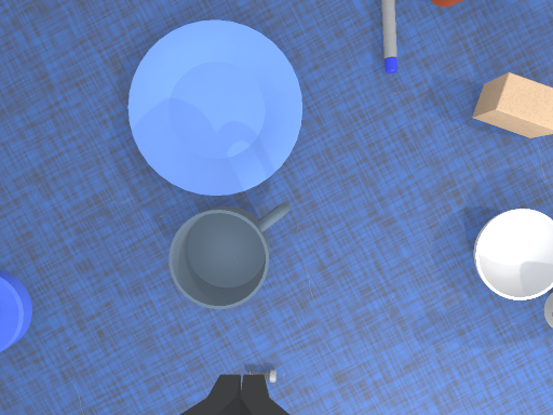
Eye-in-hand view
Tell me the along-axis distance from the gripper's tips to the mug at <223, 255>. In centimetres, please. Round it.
32 centimetres
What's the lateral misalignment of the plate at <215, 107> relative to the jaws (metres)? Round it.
left by 0.05 metres
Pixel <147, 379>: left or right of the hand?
left
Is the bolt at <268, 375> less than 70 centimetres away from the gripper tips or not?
yep
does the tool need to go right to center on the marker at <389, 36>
yep
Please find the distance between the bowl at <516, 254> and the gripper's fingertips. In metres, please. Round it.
0.43 metres
